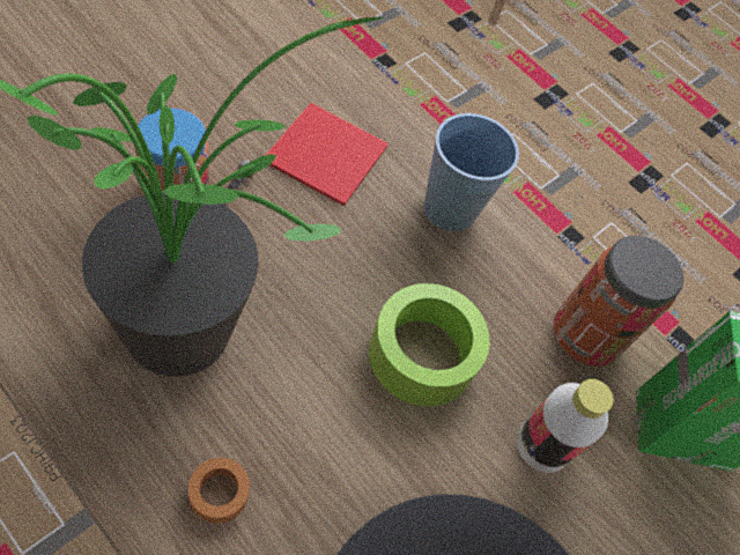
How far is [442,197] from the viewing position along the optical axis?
0.799 m

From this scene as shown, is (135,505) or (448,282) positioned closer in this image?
(135,505)

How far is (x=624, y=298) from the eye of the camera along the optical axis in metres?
0.686

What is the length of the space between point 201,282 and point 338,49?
46.0 centimetres

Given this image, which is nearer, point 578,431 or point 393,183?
point 578,431

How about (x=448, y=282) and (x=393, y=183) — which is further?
(x=393, y=183)

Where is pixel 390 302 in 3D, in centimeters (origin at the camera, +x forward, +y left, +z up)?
(73.0, -1.9, -2.4)

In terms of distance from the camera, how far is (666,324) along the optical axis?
1.924 metres

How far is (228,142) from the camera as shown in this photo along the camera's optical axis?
21.36 inches

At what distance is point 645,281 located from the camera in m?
0.685

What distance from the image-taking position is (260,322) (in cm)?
75.0

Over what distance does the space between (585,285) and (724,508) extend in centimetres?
25.1

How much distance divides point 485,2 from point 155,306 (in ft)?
6.980

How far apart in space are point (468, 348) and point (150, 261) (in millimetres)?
305

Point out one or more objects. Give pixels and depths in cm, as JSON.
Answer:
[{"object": "bottle", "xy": [564, 424], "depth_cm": 64.8}, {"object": "tile", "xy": [326, 154], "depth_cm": 86.5}, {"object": "cup", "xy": [473, 156], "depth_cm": 83.4}]

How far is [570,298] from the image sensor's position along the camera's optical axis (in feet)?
2.511

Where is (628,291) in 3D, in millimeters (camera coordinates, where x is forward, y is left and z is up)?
(678, -228, -13)

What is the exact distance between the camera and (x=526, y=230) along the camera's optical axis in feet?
2.841
